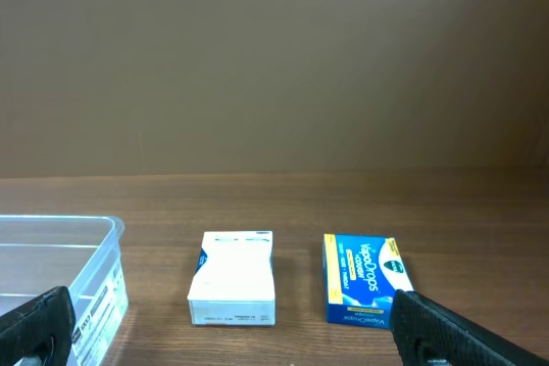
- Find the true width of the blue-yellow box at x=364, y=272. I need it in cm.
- 8.1 centimetres.
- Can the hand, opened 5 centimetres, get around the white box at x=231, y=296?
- No.
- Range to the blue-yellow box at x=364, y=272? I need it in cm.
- 33.2 centimetres.
